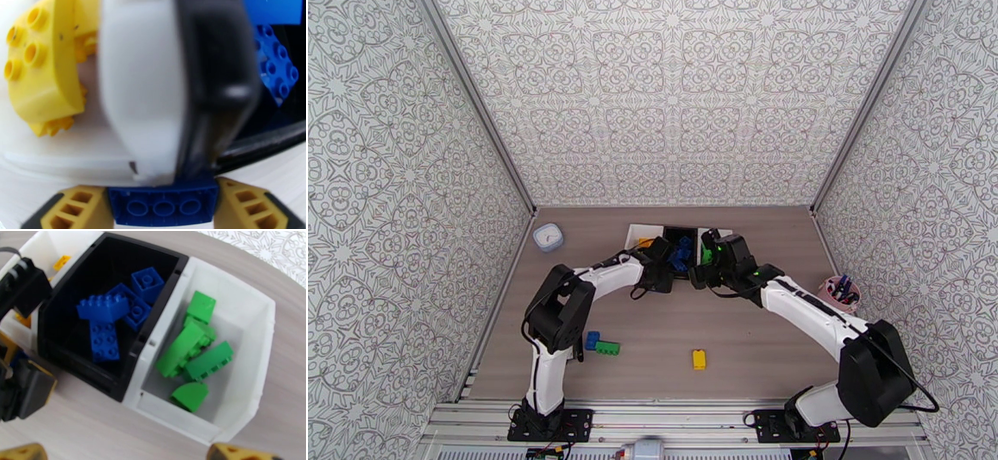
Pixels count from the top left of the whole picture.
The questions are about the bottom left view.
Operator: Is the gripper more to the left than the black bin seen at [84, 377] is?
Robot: nope
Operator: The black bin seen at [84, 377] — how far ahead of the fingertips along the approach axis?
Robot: 121 millimetres
